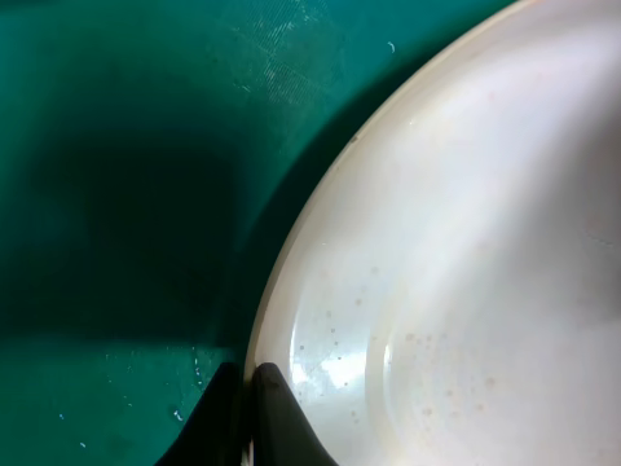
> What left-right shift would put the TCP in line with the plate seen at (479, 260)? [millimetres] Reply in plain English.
61 mm to the right, more or less.
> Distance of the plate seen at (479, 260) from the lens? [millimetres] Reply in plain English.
I'd say 108 mm.
